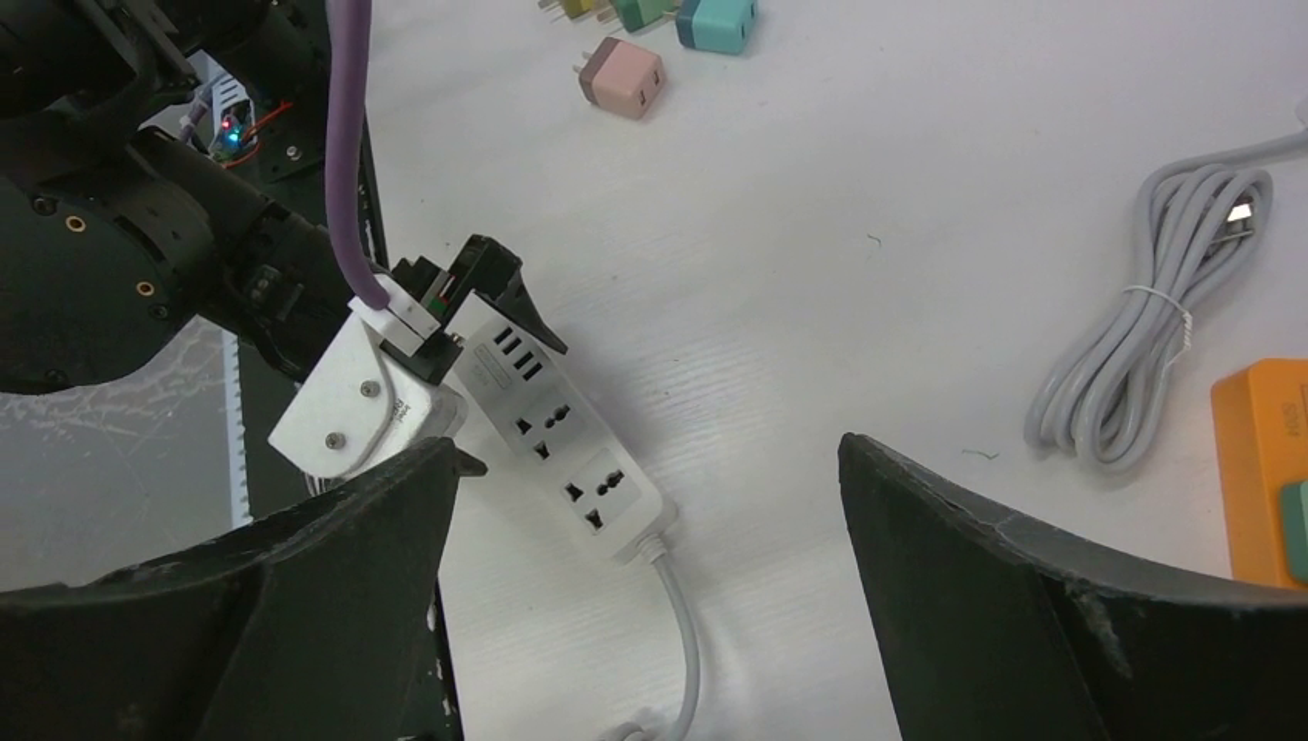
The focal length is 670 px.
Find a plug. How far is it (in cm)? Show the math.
Location: (623, 77)
Opposite edges: (587, 63), (659, 94)
Apparent span = √((659 − 587)² + (94 − 63)²) = 78 px
Real span ≈ 5.3 cm
Distance = focal length × real span ÷ apparent span = 670 × 5.3 ÷ 78 = 45.5 cm
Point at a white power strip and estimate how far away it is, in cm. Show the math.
Location: (551, 428)
Opposite edges: (530, 465), (595, 411)
Apparent span = √((595 − 530)² + (465 − 411)²) = 85 px
Real span ≈ 4.6 cm
Distance = focal length × real span ÷ apparent span = 670 × 4.6 ÷ 85 = 36.3 cm
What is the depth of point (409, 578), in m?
0.120
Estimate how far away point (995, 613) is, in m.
0.081
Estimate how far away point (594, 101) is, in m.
0.463
